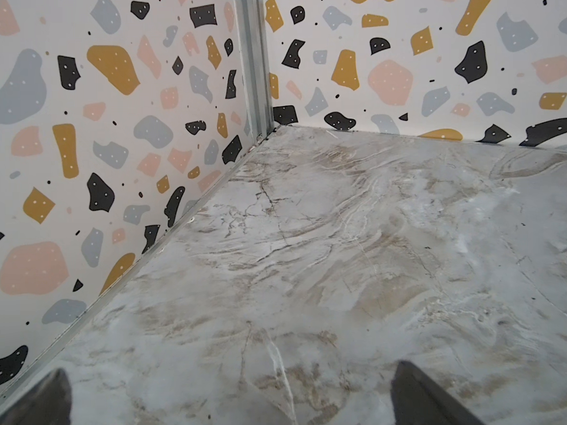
Does the spot at [3, 396] lie farther from the camera than the spot at [175, 384]? Reply YES or NO.
YES

Which is the far one, the spot at [542, 93] or the spot at [448, 333]? Answer in a sentence.
In this photo, of the spot at [542, 93] and the spot at [448, 333], the more distant one is the spot at [542, 93].

Taking the spot at [454, 188] as the reference, how far behind it is the spot at [215, 106] in depth? Answer in a sentence.
How much farther the spot at [215, 106] is than the spot at [454, 188] from the camera: 3.8 in.

